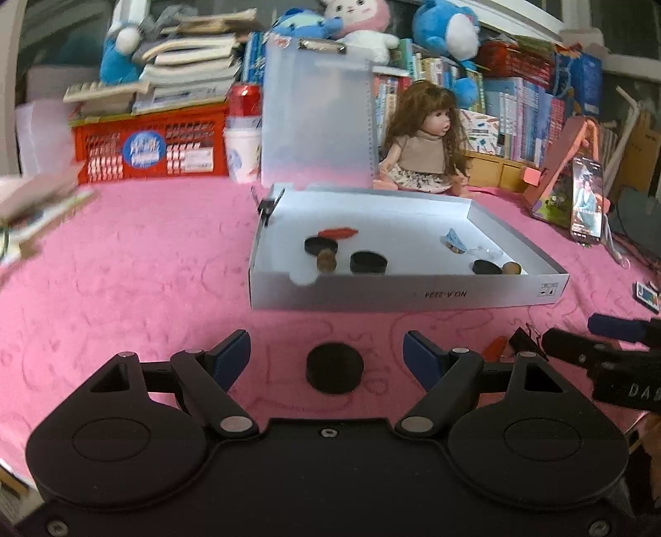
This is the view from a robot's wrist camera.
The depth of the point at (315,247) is 297 millimeters.
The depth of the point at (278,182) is 521 millimeters.
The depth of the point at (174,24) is 443 millimeters.
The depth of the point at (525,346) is 188 millimeters.
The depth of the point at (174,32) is 462 millimeters.
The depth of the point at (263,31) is 494 millimeters.
